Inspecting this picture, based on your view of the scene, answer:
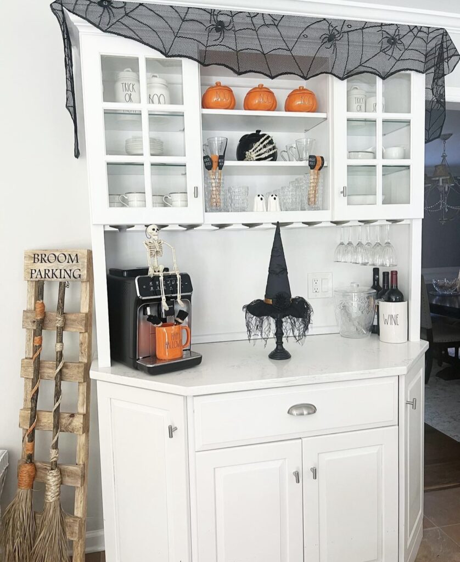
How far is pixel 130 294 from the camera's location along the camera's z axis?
1.88 meters

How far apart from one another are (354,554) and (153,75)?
2.06 metres

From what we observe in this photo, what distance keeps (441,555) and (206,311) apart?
1.57m

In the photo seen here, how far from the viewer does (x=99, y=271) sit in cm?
190

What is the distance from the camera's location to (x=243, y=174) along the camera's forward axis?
2.29m

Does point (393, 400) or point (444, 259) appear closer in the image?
point (393, 400)

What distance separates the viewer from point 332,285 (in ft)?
8.17

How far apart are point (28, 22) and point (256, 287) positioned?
61.8 inches

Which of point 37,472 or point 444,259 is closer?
point 37,472

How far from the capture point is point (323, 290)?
2475 millimetres

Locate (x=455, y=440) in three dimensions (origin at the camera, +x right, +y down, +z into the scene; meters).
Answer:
(1.60, 1.14, 3.41)

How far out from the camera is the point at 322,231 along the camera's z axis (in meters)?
2.45

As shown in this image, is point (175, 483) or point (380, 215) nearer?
point (175, 483)

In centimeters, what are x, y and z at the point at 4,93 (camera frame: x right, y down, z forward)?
(-99, -82, 210)

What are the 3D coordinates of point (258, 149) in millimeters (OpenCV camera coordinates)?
(123, -571, 2086)

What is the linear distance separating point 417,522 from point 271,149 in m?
1.82

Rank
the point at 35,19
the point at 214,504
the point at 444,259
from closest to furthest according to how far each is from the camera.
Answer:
the point at 214,504 → the point at 35,19 → the point at 444,259

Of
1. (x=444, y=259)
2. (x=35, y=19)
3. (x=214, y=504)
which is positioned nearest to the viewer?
(x=214, y=504)

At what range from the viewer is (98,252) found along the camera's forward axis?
190 centimetres

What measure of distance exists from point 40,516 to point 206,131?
1890 millimetres

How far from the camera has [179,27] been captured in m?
1.83

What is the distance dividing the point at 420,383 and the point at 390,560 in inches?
28.7

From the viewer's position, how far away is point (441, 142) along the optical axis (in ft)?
16.4
